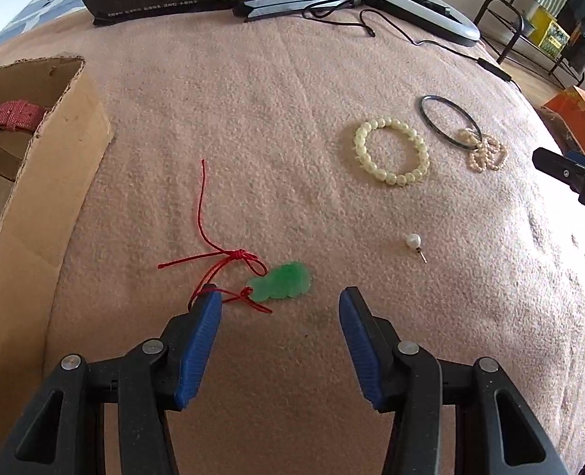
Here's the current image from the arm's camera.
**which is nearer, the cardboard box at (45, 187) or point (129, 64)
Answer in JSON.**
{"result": "cardboard box at (45, 187)"}

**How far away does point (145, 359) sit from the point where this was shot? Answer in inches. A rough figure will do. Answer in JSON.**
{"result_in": 3}

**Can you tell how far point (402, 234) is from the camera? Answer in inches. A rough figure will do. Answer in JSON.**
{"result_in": 6}

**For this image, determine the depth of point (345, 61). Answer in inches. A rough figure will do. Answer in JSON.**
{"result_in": 9}

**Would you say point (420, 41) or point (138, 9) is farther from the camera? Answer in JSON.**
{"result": "point (420, 41)"}

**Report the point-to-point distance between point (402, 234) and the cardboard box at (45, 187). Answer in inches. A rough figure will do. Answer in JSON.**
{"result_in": 7}

